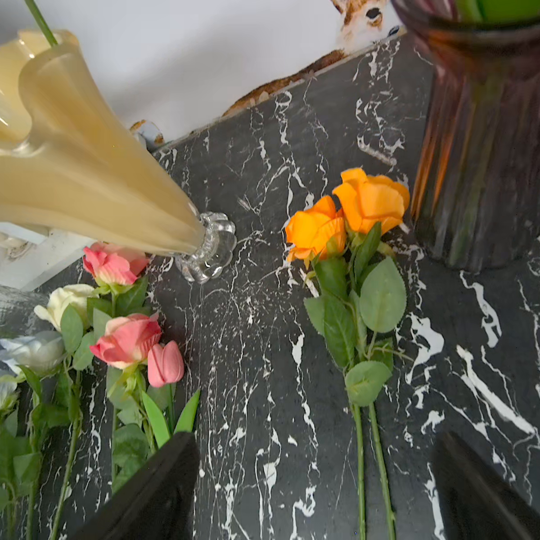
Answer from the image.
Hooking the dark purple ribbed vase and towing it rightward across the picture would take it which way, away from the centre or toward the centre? away from the centre
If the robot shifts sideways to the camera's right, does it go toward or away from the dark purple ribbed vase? toward
